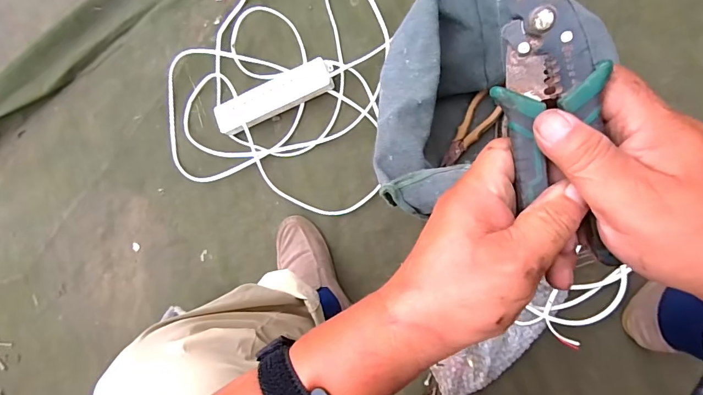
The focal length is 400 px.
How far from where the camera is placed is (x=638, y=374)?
56.4cm

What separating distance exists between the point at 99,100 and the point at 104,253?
323 millimetres

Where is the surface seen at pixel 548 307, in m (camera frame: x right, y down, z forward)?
(0.317, 0.177, 0.638)

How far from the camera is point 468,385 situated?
0.658m

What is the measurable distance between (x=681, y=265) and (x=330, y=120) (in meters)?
0.623

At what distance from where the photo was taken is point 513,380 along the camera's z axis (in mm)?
668

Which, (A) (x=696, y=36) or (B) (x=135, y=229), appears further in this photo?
(B) (x=135, y=229)

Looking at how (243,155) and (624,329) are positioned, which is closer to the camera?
(624,329)

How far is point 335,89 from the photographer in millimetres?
741

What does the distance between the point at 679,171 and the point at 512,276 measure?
85 millimetres

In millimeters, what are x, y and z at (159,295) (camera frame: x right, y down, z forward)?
(-389, 199, 802)

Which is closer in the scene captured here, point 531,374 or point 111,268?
point 531,374

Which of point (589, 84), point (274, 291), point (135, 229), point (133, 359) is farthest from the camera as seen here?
point (135, 229)

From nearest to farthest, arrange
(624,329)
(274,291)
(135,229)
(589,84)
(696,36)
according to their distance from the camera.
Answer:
(589,84), (274,291), (624,329), (696,36), (135,229)

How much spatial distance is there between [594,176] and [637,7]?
663 millimetres

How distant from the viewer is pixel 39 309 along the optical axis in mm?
846

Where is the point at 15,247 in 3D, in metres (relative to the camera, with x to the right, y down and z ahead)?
(-0.747, 0.112, 0.882)

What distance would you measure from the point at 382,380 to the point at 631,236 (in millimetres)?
139

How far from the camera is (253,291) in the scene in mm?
478

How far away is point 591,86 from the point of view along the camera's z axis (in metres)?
0.198

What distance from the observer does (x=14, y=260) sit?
2.886ft

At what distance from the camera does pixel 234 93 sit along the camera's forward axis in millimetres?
741

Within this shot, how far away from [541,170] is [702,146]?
0.067 metres
